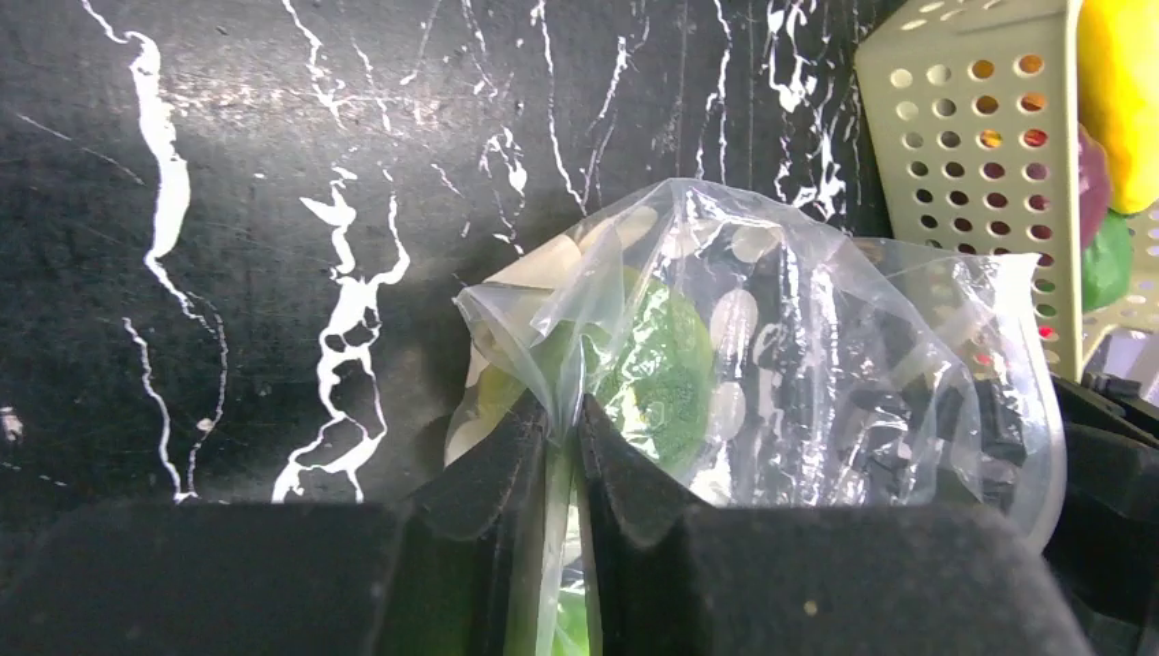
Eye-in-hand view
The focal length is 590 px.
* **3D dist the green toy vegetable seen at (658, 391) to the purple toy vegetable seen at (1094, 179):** 0.24 m
